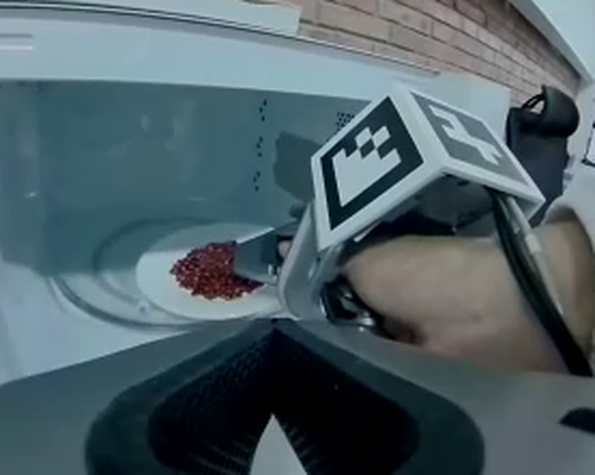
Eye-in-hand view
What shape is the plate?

The plate is round.

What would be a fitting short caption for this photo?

Plate of food inside a microwave

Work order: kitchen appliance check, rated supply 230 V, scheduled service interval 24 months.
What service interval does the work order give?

The service interval is 24 months.

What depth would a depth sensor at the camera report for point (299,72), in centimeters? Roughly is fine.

18

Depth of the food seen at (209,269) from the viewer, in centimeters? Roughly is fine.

32

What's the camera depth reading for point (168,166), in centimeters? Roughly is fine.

40

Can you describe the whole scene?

A white plate holding a pile of small, dark red pieces of food sits inside a microwave. A person's arm reaches in from the right beside a device carrying black-and-white square markers. A brick wall is visible in the background, and dark gripper parts fill the bottom of the view.

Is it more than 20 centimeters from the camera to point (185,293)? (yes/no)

yes

